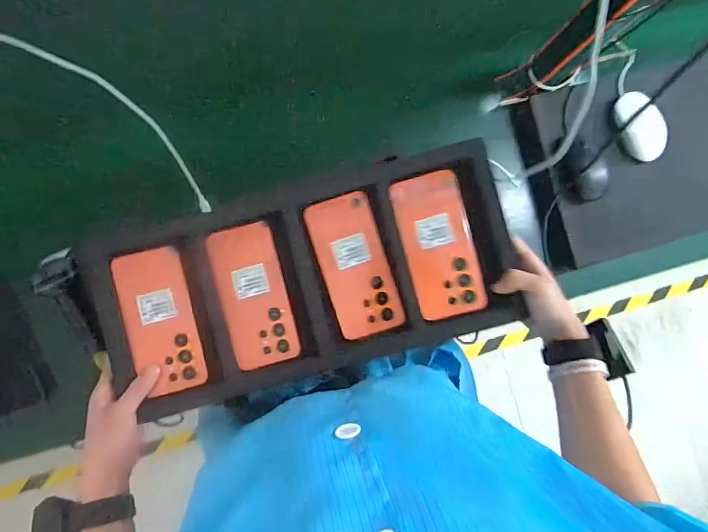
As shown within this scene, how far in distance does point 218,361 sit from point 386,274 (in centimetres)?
22.8

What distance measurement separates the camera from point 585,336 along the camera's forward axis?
47.7 cm

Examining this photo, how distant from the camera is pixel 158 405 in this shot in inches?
19.24

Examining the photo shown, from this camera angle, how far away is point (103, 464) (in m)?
0.45

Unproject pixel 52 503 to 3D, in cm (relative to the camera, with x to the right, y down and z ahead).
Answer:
(-30.7, 24.2, 43.1)

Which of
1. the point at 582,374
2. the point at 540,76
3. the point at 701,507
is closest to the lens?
the point at 582,374

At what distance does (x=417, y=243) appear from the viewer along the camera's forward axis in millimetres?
514

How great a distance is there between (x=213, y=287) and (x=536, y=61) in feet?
1.91

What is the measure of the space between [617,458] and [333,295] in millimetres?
353

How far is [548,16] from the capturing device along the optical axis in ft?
1.94

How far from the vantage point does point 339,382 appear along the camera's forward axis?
51.1 centimetres

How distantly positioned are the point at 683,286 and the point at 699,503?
87.6cm

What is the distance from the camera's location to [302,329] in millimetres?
518

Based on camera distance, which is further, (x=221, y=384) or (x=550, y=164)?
(x=550, y=164)

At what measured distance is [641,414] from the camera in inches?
71.07

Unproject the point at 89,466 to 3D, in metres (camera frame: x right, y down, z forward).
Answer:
(-0.279, 0.212, 0.446)

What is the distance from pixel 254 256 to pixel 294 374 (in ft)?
0.49

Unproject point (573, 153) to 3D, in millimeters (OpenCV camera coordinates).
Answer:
(350, -179, 674)

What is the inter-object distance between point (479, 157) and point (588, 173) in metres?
0.28

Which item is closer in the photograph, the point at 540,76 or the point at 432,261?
the point at 432,261

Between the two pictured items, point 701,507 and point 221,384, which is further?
point 701,507

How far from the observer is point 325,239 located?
51.8 centimetres

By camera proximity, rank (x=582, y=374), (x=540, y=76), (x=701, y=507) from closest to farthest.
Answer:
1. (x=582, y=374)
2. (x=540, y=76)
3. (x=701, y=507)
